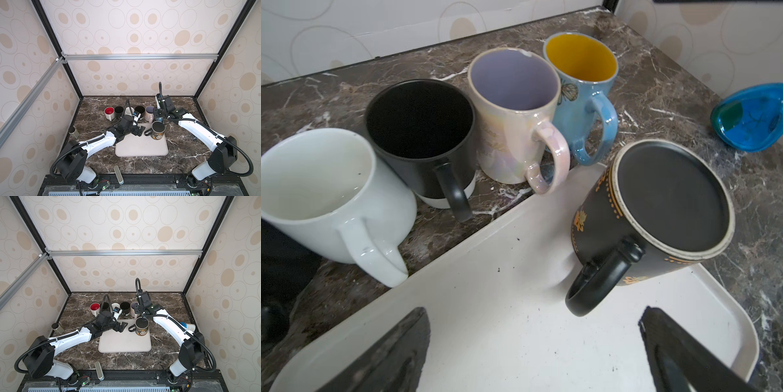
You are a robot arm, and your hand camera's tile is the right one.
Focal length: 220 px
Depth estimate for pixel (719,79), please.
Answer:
About 474 mm.
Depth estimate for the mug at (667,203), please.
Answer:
About 162 mm.
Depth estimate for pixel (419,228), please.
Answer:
About 253 mm.
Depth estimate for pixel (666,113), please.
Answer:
About 385 mm.
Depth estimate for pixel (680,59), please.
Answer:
About 522 mm.
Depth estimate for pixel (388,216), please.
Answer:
About 201 mm.
